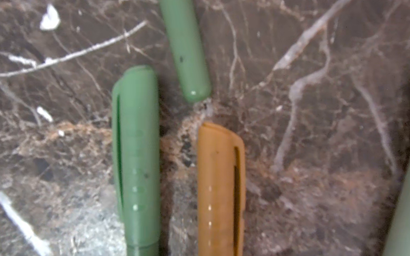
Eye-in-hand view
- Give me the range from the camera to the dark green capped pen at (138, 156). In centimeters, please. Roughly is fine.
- 8 centimeters
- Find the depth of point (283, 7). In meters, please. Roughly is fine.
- 0.08 meters
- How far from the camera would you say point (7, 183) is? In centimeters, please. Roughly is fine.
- 10 centimeters
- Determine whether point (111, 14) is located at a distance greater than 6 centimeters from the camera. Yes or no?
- yes
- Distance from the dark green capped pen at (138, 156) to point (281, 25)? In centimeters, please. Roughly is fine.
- 7 centimeters
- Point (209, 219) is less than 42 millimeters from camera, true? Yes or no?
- no
